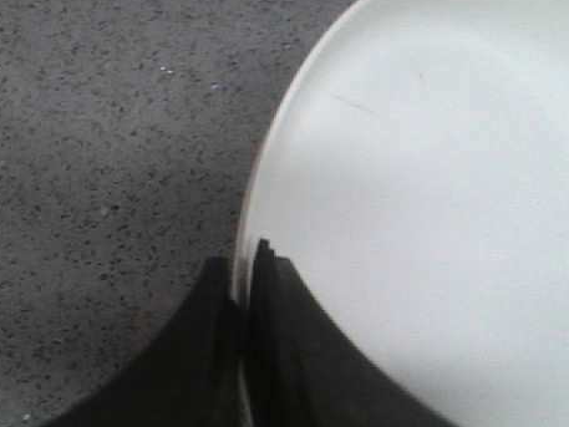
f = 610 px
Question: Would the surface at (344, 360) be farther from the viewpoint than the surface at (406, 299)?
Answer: Nope

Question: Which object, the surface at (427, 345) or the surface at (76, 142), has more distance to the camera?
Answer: The surface at (76, 142)

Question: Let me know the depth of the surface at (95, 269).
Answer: 25.9 cm

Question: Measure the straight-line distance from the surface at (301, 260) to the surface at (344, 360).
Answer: 8.4 cm

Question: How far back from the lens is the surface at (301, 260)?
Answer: 16.7 cm

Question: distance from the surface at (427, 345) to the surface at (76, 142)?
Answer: 17.4 cm

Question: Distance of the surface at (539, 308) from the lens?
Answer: 20.8 cm

